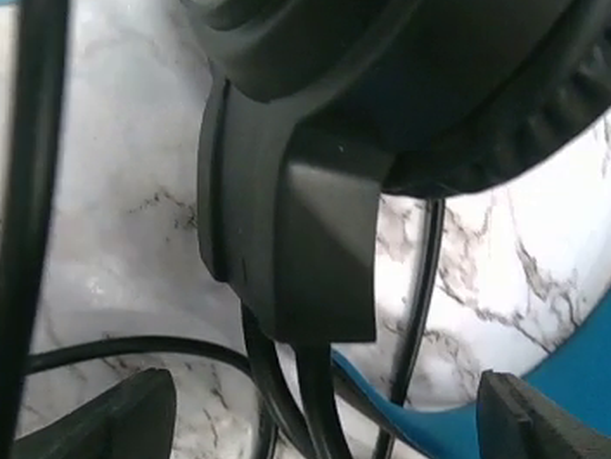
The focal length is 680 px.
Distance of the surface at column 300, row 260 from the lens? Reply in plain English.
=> Estimated at 10.5 cm.
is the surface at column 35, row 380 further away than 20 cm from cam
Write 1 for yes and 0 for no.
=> 0
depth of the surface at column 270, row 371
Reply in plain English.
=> Looks like 14.4 cm.
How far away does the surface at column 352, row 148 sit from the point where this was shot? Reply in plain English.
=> Approximately 10.1 cm.
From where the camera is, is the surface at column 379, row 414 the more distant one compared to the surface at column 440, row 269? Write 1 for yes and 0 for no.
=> 0
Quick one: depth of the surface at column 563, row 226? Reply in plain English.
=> The camera is 20.9 cm from the surface at column 563, row 226.
